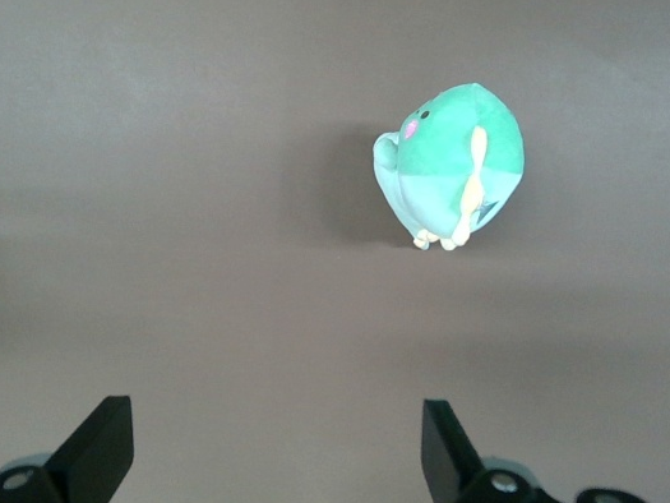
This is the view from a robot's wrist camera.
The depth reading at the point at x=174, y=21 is 0.529 m.
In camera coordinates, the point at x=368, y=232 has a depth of 0.576 m.
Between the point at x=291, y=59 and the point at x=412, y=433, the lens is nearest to the point at x=291, y=59.
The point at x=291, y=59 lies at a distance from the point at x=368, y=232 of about 0.214 m.
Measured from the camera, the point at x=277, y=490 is 0.631 m away.
